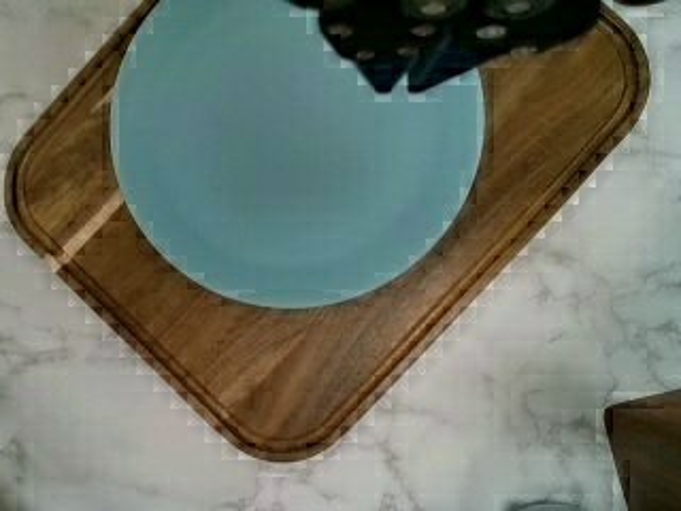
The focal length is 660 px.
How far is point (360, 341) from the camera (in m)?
0.453
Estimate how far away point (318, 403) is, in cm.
45.5
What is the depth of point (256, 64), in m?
0.466
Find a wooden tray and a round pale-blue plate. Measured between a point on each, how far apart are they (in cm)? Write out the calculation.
Wooden tray: at (281, 373), depth: about 45.9 cm
Round pale-blue plate: at (296, 175), depth: about 45.8 cm
Gap across the image: about 13.9 cm
Depth gap = 45.9 - 45.8 = 0.1 cm
Total distance = sqrt(gap across the image^2 + depth gap^2) = sqrt(13.9^2 + 0.1^2) = 13.9 cm
